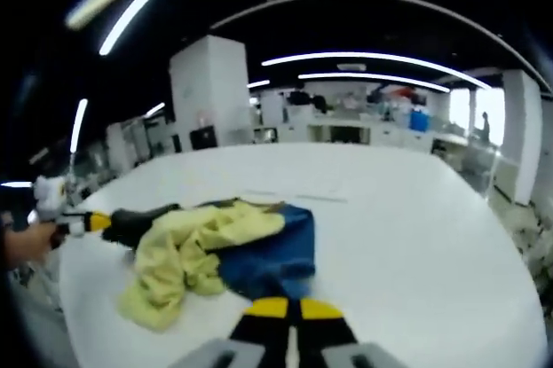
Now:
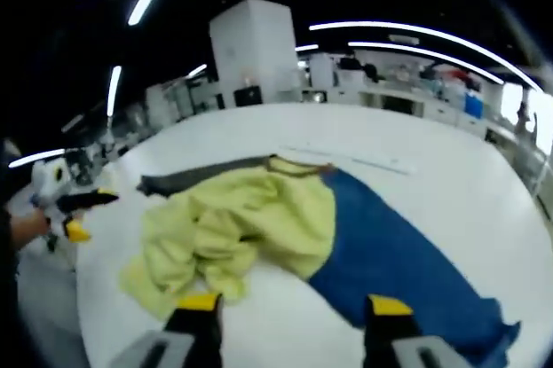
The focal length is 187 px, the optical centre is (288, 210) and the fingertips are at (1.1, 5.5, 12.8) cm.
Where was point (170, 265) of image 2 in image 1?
[166, 286]
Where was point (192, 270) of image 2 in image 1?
[183, 289]
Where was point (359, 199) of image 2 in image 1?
[303, 226]
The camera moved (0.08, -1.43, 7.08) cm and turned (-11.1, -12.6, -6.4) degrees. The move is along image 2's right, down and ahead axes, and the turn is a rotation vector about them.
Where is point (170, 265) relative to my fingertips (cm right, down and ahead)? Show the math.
In image 1: (166, 286)
Lens distortion: too large to triangulate
Estimated depth ≈ 15.2 cm
Right of the camera ≈ -11.6 cm
Down from the camera ≈ 5.5 cm
Offset = (right, down, depth) - fingertips = (-11.6, 5.5, 15.2) - (1.1, 5.5, 12.8) = (-12.7, 0.0, 2.4) cm
Would the fingertips close on that exact spot? no
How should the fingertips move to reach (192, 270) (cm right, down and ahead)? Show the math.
In image 1: (183, 289)
Lens distortion: too large to triangulate
Estimated depth ≈ 16.6 cm
Right of the camera ≈ -9.9 cm
Down from the camera ≈ 6.2 cm
Offset = (right, down, depth) - fingertips = (-9.9, 6.2, 16.6) - (1.1, 5.5, 12.8) = (-11.0, 0.7, 3.8) cm
Would the fingertips close on that exact spot? no
